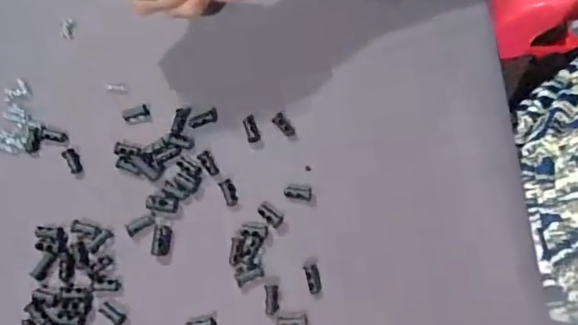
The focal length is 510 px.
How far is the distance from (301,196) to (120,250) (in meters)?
0.11

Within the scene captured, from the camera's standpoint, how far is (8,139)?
0.34m

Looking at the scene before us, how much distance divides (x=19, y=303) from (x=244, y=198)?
50.0 centimetres

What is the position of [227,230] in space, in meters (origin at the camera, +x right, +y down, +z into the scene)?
(-0.038, 0.041, 0.314)

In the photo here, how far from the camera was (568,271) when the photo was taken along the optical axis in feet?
0.93

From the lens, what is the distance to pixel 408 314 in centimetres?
29.8

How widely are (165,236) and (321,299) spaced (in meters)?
0.10

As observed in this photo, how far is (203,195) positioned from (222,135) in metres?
0.04

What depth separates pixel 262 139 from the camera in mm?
333

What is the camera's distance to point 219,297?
30.0cm

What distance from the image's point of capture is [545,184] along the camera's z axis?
30.5cm

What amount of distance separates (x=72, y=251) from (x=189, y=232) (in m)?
0.07

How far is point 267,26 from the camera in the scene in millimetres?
371

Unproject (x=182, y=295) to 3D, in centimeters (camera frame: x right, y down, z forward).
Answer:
(-6.3, 7.8, 30.1)

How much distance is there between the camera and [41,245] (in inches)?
12.30

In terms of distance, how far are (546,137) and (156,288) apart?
25.8 cm

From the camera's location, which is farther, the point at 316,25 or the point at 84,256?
the point at 316,25

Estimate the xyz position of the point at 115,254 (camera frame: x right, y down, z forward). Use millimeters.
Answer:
(-105, 56, 311)

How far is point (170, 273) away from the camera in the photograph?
0.31 meters

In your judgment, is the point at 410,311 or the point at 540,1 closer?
the point at 410,311

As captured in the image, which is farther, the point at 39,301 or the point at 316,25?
the point at 316,25
